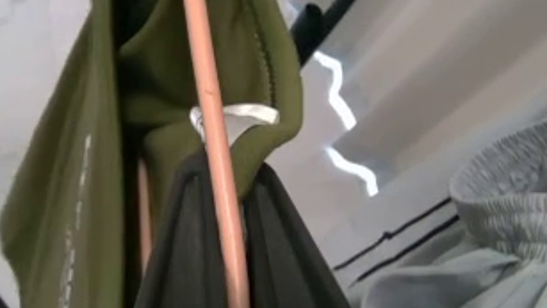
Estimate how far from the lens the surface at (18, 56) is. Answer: Roughly 1.38 meters.
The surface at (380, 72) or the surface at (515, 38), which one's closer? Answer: The surface at (515, 38).
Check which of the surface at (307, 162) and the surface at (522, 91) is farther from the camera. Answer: The surface at (307, 162).
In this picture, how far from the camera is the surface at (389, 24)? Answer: Roughly 1.58 meters.
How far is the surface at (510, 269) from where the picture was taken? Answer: Roughly 0.38 meters.
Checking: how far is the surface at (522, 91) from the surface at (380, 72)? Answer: Roughly 0.43 meters.
